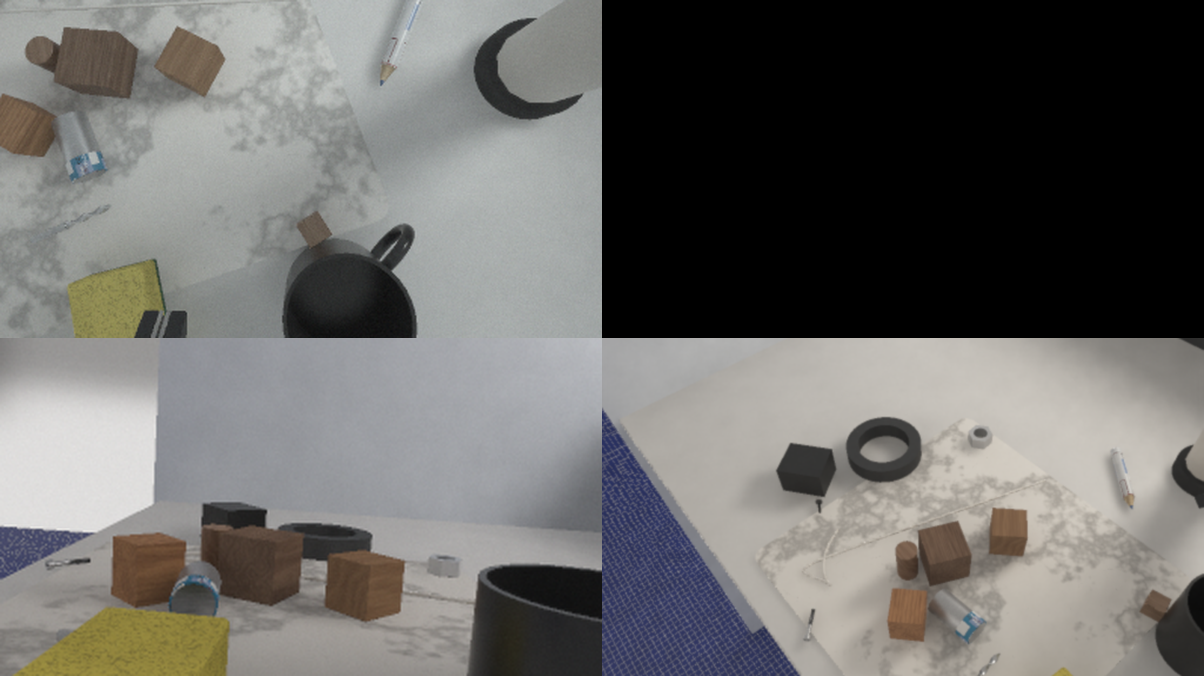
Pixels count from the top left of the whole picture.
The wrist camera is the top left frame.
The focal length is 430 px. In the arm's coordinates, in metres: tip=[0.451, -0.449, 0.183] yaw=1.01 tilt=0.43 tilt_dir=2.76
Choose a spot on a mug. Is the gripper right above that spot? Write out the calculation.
Mug: pixel (350, 313)
Where the gripper would land: (247, 237)
Offset right in the image: about 0.092 m
Offset up in the image: about -0.059 m
Image right, in the arm's axes = (cos(yaw), sin(yaw)) = (cos(1.01), sin(1.01)) = (0.532, 0.847)
Image up, in the arm's axes = (-sin(yaw), cos(yaw)) = (-0.847, 0.532)
Move = offset right * image right + offset up * image up = 0.092 * (0.532, 0.847) + (-0.059) * (-0.847, 0.532) = (0.099, 0.047) m
Target = tip + move = (0.451, -0.449) + (0.099, 0.047) = (0.550, -0.402) m
Length of the move = sqrt(0.099^2 + 0.047^2) = 0.110 m
Lined up (within 0.02 m)? 0.110 >= 0.02, so no
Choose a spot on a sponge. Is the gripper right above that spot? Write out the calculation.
Sponge: pixel (111, 322)
Where the gripper would land: (247, 237)
Offset right in the image: about -0.108 m
Offset up in the image: about -0.067 m
Image right, in the arm's axes = (cos(yaw), sin(yaw)) = (cos(1.01), sin(1.01)) = (0.532, 0.847)
Image up, in the arm's axes = (-sin(yaw), cos(yaw)) = (-0.847, 0.532)
Move = offset right * image right + offset up * image up = -0.108 * (0.532, 0.847) + (-0.067) * (-0.847, 0.532) = (-0.001, -0.127) m
Target = tip + move = (0.451, -0.449) + (-0.001, -0.127) = (0.450, -0.576) m
Length of the move = sqrt((-0.001)^2 + (-0.127)^2) = 0.127 m
Lined up (within 0.02 m)? 0.127 >= 0.02, so no
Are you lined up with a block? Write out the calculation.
Block: pixel (314, 230)
Where the gripper would land: (247, 237)
Offset right in the image: about 0.060 m
Offset up in the image: about 0.010 m
Image right, in the arm's axes = (cos(yaw), sin(yaw)) = (cos(1.01), sin(1.01)) = (0.532, 0.847)
Image up, in the arm's axes = (-sin(yaw), cos(yaw)) = (-0.847, 0.532)
Move = offset right * image right + offset up * image up = 0.060 * (0.532, 0.847) + 0.010 * (-0.847, 0.532) = (0.023, 0.056) m
Target = tip + move = (0.451, -0.449) + (0.023, 0.056) = (0.474, -0.393) m
Length of the move = sqrt(0.023^2 + 0.056^2) = 0.061 m
Lined up (within 0.02 m)? 0.061 >= 0.02, so no
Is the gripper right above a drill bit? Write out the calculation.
Drill bit: pixel (68, 223)
Where the gripper would land: (247, 237)
Offset right in the image: about -0.171 m
Offset up in the image: about 0.007 m
Image right, in the arm's axes = (cos(yaw), sin(yaw)) = (cos(1.01), sin(1.01)) = (0.532, 0.847)
Image up, in the arm's axes = (-sin(yaw), cos(yaw)) = (-0.847, 0.532)
Move = offset right * image right + offset up * image up = -0.171 * (0.532, 0.847) + 0.007 * (-0.847, 0.532) = (-0.097, -0.141) m
Target = tip + move = (0.451, -0.449) + (-0.097, -0.141) = (0.354, -0.590) m
Length of the move = sqrt((-0.097)^2 + (-0.141)^2) = 0.171 m
Lined up (within 0.02 m)? 0.171 >= 0.02, so no
